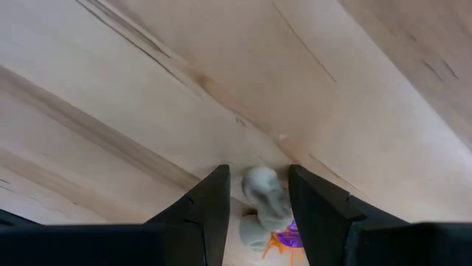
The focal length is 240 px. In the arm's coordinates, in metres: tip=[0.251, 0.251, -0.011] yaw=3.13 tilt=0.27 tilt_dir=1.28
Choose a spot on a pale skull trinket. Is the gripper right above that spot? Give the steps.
Pale skull trinket: at (263, 193)
Where the gripper would land: (263, 174)
Offset right in the picture ~ 0.001 m
Offset up in the picture ~ -0.006 m
Picture right, in the arm's axes = (cos(yaw), sin(yaw)) = (cos(3.13), sin(3.13)) = (-1.000, 0.012)
Picture up, in the arm's axes = (-sin(yaw), cos(yaw)) = (-0.012, -1.000)
Move = offset right * picture right + offset up * picture up = 0.001 * (-1.000, 0.012) + (-0.006) * (-0.012, -1.000) = (-0.001, 0.006) m
Goal = tip + move = (0.251, 0.251) + (-0.001, 0.006) = (0.250, 0.257) m
Distance to move = sqrt((-0.001)**2 + 0.006**2) = 0.006 m
Lined up (within 0.02 m)? 0.006 < 0.02, so yes
